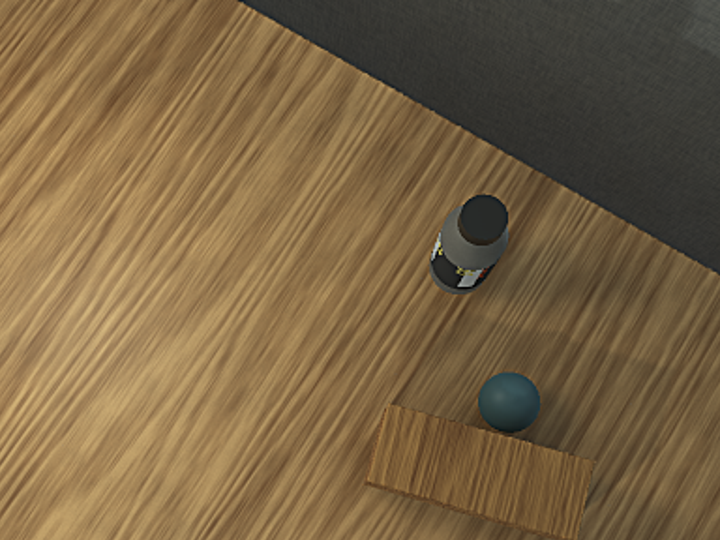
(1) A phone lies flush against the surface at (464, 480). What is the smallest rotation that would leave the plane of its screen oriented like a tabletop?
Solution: 0°.
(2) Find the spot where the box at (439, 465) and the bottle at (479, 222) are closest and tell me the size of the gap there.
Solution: 10 centimetres.
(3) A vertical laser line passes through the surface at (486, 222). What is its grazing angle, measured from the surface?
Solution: 90°.
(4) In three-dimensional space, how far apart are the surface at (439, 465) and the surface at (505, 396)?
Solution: 7 centimetres.
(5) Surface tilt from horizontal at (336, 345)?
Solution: 0°.
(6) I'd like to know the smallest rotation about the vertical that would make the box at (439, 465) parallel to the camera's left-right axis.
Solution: 15°.
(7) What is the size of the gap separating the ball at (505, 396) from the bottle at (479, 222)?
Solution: 7 centimetres.
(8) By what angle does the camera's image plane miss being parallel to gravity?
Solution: 74°.
